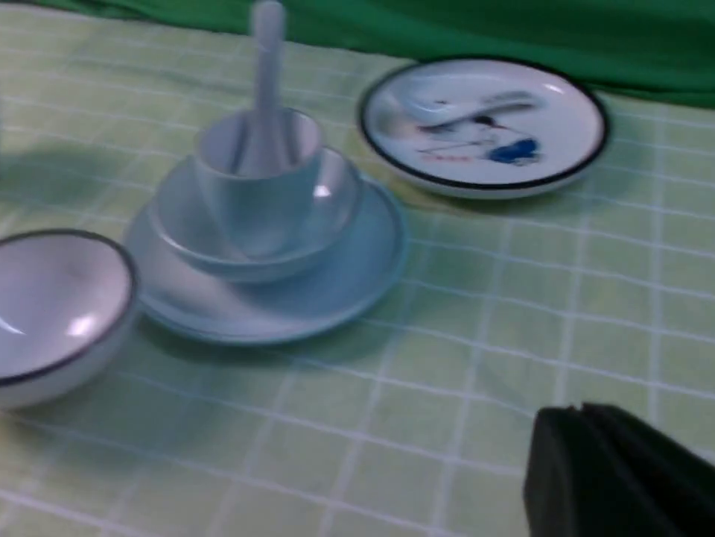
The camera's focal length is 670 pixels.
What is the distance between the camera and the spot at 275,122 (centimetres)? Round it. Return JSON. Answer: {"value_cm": 41}
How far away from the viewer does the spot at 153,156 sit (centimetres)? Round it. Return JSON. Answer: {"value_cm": 52}
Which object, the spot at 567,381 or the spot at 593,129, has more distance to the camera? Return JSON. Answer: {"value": "spot at 593,129"}
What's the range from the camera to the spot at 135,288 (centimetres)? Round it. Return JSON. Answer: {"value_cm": 35}
